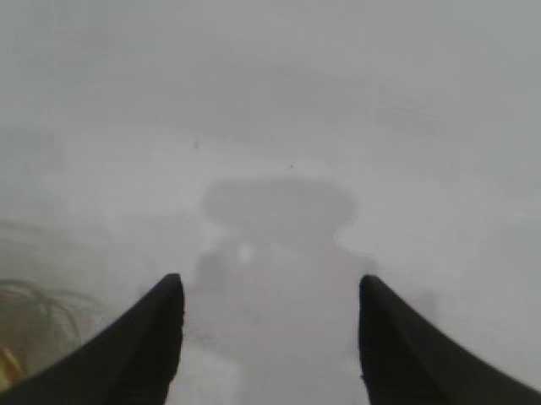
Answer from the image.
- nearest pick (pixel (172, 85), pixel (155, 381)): pixel (155, 381)
